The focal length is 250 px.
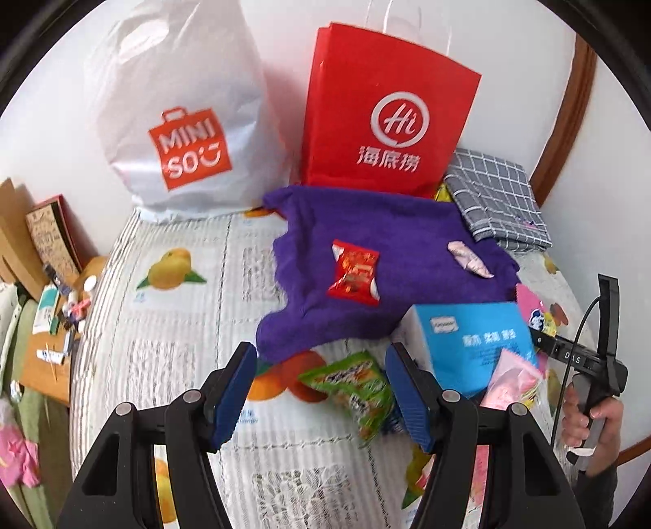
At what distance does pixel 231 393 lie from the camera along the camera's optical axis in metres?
0.08

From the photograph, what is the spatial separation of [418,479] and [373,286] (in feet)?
0.66

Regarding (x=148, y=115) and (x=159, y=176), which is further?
(x=159, y=176)

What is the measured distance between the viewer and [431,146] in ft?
1.00

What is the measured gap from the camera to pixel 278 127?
0.28 meters

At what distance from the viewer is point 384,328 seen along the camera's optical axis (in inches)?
9.28

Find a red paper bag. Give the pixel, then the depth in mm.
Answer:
[387,114], 263 mm

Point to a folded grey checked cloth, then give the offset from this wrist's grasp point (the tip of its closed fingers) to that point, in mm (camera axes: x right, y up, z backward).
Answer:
(496, 200), offset (357, 203, -265)

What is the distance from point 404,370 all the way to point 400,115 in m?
0.32

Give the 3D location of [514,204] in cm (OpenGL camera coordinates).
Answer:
(44.1, 17.9, -42.5)

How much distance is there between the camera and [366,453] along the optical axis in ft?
0.57

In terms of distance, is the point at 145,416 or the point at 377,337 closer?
the point at 145,416

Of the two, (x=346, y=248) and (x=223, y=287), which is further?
(x=346, y=248)

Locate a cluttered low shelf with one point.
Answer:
[53,318]

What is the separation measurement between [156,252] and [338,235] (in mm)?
244

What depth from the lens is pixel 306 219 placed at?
0.32 m

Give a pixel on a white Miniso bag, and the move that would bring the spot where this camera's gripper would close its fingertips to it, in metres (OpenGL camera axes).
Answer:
[183,122], offset (-0.149, 0.209, -0.070)

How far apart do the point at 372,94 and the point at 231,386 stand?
12.86 inches

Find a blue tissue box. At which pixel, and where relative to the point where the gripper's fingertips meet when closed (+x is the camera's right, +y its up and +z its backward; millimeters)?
[468,346], offset (127, -20, -53)

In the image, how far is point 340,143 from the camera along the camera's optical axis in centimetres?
29.8

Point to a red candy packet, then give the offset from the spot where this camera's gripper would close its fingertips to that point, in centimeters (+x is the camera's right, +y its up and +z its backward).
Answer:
[354, 273], offset (3.5, 4.5, -13.2)

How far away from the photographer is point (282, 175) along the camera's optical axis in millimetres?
328

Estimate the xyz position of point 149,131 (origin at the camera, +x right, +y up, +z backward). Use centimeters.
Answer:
(-19.6, 17.3, -19.7)
